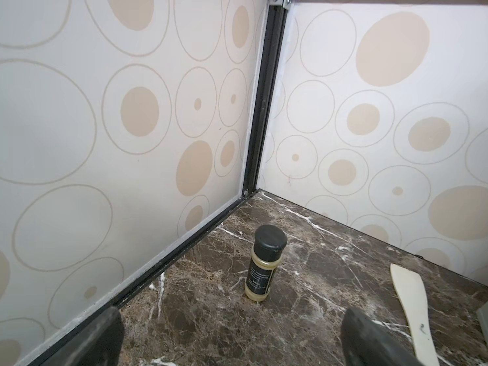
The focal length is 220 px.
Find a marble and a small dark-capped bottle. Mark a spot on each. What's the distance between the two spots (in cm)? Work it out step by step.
Marble: at (206, 340), depth ≈ 26.9 cm
Small dark-capped bottle: at (271, 239), depth ≈ 27.1 cm
Gap in the image plane ≈ 14.0 cm
Depth gap = 27.1 − 26.9 = 0.2 cm
Distance = √(gap in the image plane² + depth gap²) = √(14.0² + 0.2²) = 14.0 cm
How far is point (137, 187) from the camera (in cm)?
32.6
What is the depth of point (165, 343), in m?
0.26
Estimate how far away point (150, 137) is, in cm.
31.5
